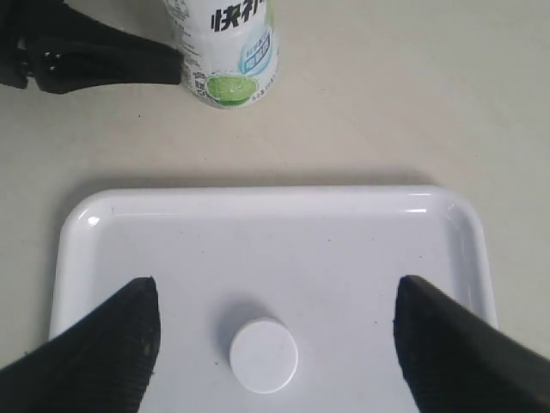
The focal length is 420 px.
Estimate depth: the spot at <210, 85>. I need it in centimeters. Tell me briefly.
=> 26.4cm.
Which lies at a shorter distance from the camera: the spot at <528, 252> or the spot at <99, 368>? Answer in a sentence.
=> The closer one is the spot at <99, 368>.
Where in the image can you see a white tray? If it isn't there, say None.
=> <344, 242>
